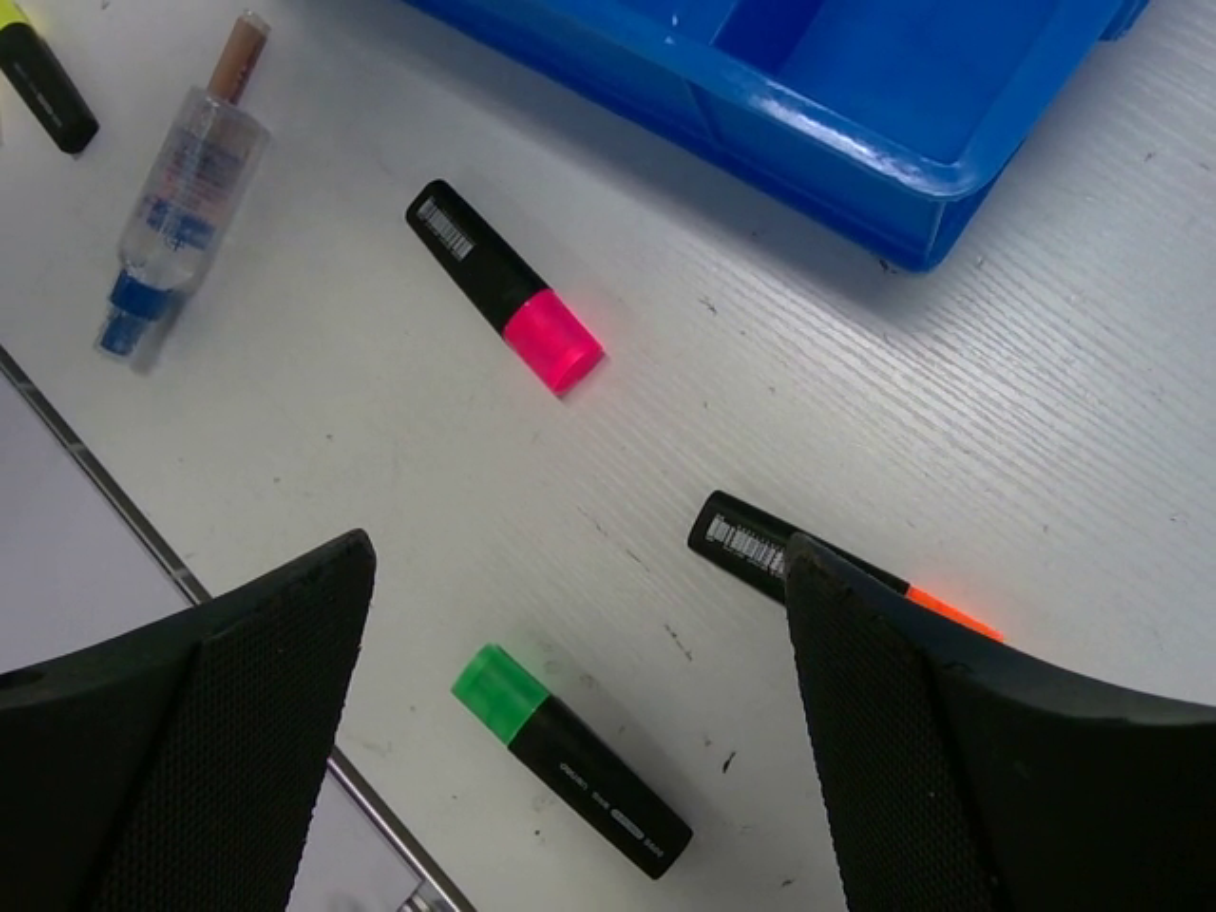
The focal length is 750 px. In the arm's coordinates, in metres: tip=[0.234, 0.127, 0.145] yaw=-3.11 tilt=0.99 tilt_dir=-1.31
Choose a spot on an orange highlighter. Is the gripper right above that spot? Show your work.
Orange highlighter: pixel (760, 548)
Where the gripper would land: (702, 534)
Offset right in the picture ≈ 0.021 m
Offset up in the picture ≈ -0.004 m
Picture right, in the arm's axes = (cos(yaw), sin(yaw)) = (cos(-3.11), sin(-3.11)) = (-1.000, -0.032)
Picture up, in the arm's axes = (-sin(yaw), cos(yaw)) = (0.032, -1.000)
Move = offset right × picture right + offset up × picture up = 0.021 × (-1.000, -0.032) + (-0.004) × (0.032, -1.000) = (-0.021, 0.003) m
New position = tip + move = (0.234, 0.127) + (-0.021, 0.003) = (0.213, 0.130) m
Distance to move = √((-0.021)² + 0.003²) = 0.021 m
Lined up (within 0.02 m)? 0.021 ≥ 0.02, so no
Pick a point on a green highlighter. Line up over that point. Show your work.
Green highlighter: pixel (572, 760)
Where the gripper would land: (702, 534)
Offset right in the picture ≈ -0.049 m
Offset up in the picture ≈ -0.084 m
Picture right, in the arm's axes = (cos(yaw), sin(yaw)) = (cos(-3.11), sin(-3.11)) = (-1.000, -0.032)
Picture up, in the arm's axes = (-sin(yaw), cos(yaw)) = (0.032, -1.000)
Move = offset right × picture right + offset up × picture up = -0.049 × (-1.000, -0.032) + (-0.084) × (0.032, -1.000) = (0.046, 0.086) m
New position = tip + move = (0.234, 0.127) + (0.046, 0.086) = (0.280, 0.213) m
Distance to move = √(0.046² + 0.086²) = 0.098 m
Already lined up (within 0.02 m)? 0.098 ≥ 0.02, so no
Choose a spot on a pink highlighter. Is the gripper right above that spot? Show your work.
Pink highlighter: pixel (506, 284)
Where the gripper would land: (702, 534)
Offset right in the picture ≈ -0.076 m
Offset up in the picture ≈ 0.096 m
Picture right, in the arm's axes = (cos(yaw), sin(yaw)) = (cos(-3.11), sin(-3.11)) = (-1.000, -0.032)
Picture up, in the arm's axes = (-sin(yaw), cos(yaw)) = (0.032, -1.000)
Move = offset right × picture right + offset up × picture up = -0.076 × (-1.000, -0.032) + 0.096 × (0.032, -1.000) = (0.079, -0.094) m
New position = tip + move = (0.234, 0.127) + (0.079, -0.094) = (0.313, 0.033) m
Distance to move = √(0.079² + (-0.094)²) = 0.123 m
Lined up (within 0.02 m)? 0.123 ≥ 0.02, so no
